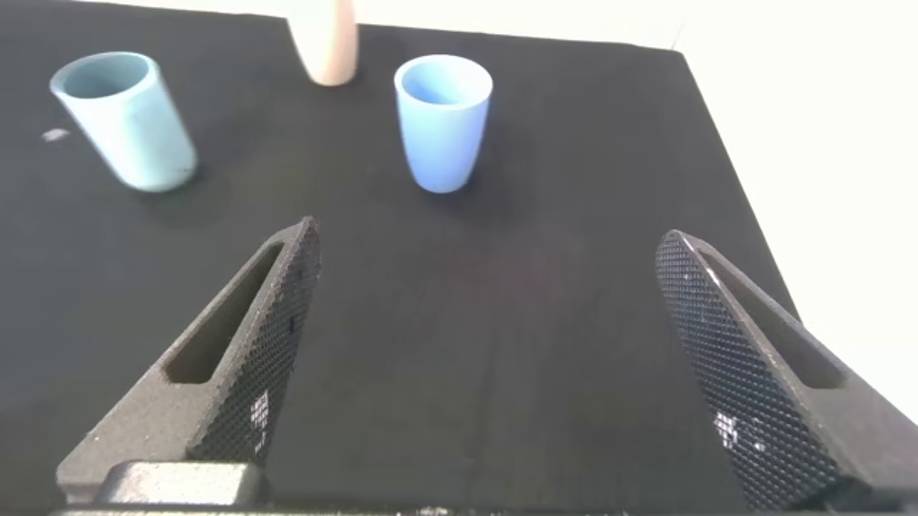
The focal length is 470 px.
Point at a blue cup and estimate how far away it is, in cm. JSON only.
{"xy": [442, 119], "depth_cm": 36.5}
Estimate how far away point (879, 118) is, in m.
0.33
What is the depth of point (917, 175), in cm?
29.9
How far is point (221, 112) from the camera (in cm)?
50.6
